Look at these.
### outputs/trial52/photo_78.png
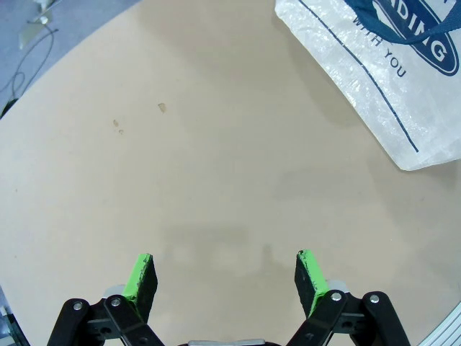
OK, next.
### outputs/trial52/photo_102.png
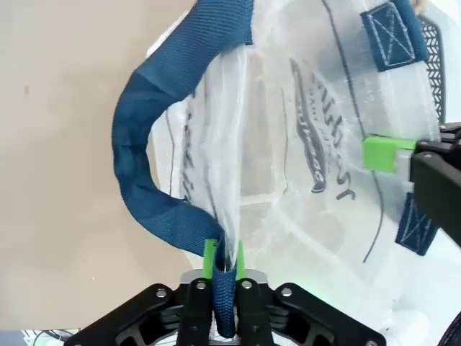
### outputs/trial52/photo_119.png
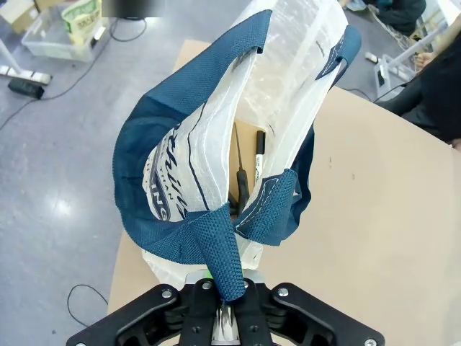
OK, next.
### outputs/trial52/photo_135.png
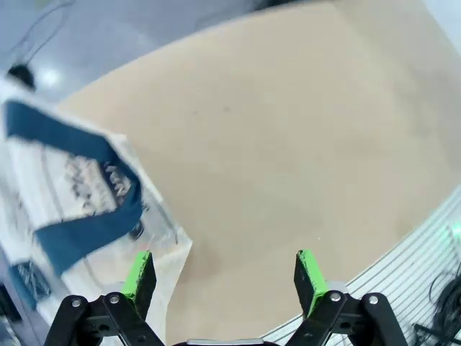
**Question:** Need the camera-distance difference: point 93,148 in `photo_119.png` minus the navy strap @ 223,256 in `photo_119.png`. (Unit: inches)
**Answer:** Depth difference is 46.5 in.

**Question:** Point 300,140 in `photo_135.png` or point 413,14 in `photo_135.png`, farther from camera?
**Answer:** Point 413,14 in `photo_135.png` is farther.

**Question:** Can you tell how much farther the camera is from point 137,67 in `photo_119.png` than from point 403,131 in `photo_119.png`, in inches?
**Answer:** I'd say 35.1 in.

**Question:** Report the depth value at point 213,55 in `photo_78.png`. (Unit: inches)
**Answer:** 11.3 in, roughly.

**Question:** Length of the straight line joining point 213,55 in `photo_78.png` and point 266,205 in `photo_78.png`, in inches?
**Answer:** Estimated: 7.5 in.

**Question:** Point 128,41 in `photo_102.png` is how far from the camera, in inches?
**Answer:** 11.8 in from the camera.

